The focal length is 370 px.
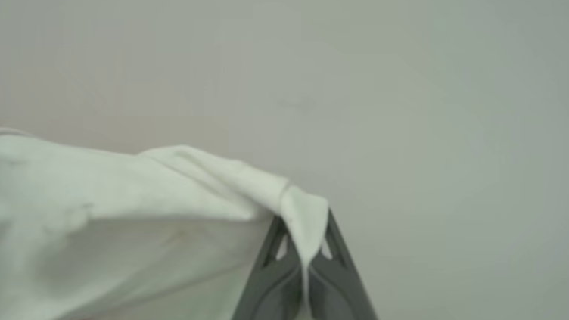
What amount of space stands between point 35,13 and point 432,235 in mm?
373

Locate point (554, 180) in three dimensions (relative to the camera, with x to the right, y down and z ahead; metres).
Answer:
(0.230, 0.017, 0.302)

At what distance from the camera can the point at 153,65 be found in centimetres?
30.2

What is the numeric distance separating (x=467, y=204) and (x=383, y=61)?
142 millimetres

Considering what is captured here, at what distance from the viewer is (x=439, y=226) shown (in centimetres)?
31.7

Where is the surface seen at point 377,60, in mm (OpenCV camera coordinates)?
(72, -77, 290)

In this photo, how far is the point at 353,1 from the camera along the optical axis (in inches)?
11.11

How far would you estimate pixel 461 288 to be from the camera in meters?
0.328

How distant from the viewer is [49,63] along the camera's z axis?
30.7cm

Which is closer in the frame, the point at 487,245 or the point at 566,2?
the point at 566,2

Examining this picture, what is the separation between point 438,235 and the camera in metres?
0.319

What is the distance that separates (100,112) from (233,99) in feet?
0.366

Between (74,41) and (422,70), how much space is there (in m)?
0.274

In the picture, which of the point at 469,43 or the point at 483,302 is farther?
the point at 483,302

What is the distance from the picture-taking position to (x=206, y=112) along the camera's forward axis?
12.08 inches

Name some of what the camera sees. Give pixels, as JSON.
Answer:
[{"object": "garment", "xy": [104, 239]}]

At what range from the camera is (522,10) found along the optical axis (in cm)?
27.5
